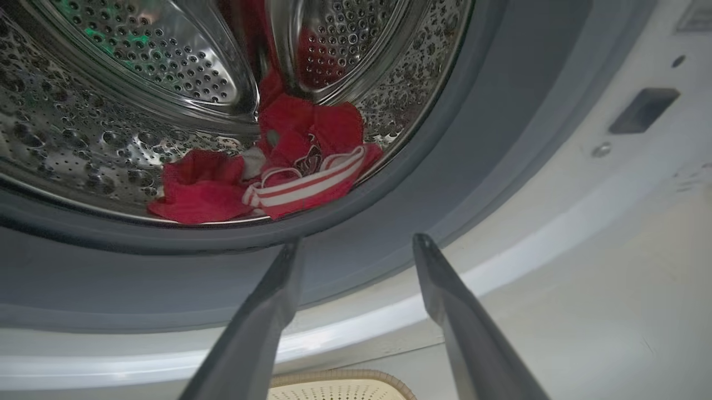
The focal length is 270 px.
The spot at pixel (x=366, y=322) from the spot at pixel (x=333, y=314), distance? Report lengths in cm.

The Euclidean distance from the spot at pixel (x=366, y=322) to the spot at pixel (x=333, y=314) measures 2.7 centimetres.

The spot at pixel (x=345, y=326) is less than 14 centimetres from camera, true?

No.

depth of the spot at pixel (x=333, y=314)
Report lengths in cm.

The range from the camera to the spot at pixel (x=333, y=314) is 20.7 centimetres.

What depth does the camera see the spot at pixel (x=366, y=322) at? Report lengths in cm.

The spot at pixel (x=366, y=322) lies at roughly 21.0 centimetres from the camera.

